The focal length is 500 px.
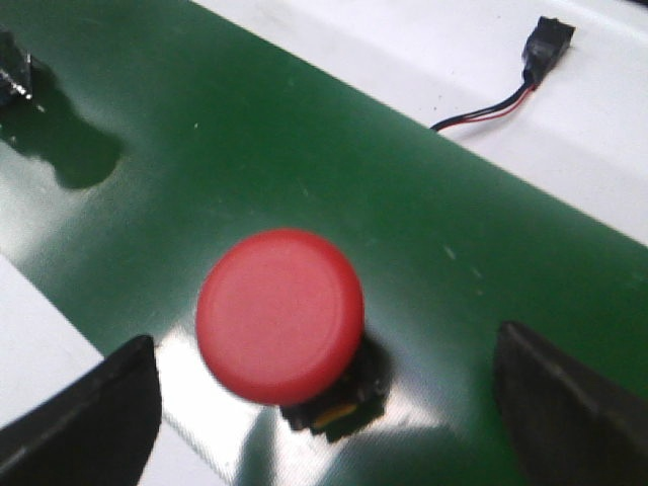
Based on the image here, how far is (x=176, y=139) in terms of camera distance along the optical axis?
0.22 meters

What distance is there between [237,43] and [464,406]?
0.19 meters

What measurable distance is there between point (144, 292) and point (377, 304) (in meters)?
0.09

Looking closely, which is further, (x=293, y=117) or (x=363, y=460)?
(x=293, y=117)

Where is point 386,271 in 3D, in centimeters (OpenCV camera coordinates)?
(2.4, 1.5, 18.3)

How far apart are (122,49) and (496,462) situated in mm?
243

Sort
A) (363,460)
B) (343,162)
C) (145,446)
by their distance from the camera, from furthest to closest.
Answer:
(343,162) → (363,460) → (145,446)

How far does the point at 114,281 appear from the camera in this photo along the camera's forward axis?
199 mm

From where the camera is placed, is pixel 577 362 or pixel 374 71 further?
pixel 374 71

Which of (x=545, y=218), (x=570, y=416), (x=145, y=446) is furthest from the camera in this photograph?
(x=545, y=218)

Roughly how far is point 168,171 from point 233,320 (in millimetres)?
126

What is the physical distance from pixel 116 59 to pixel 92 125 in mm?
39

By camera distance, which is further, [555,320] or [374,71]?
[374,71]

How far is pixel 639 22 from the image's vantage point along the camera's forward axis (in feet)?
0.96

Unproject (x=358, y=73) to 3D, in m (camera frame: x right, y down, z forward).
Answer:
(0.023, -0.098, 0.309)

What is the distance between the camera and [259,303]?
108 mm

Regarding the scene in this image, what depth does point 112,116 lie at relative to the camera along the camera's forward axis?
234 mm

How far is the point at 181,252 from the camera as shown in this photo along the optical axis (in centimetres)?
19.9

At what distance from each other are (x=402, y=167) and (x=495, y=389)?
102 mm

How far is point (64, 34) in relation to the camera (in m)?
0.26

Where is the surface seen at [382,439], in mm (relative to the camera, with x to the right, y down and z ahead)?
(20, 67, 161)

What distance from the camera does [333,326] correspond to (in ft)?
0.34

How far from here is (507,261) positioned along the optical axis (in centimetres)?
17.7
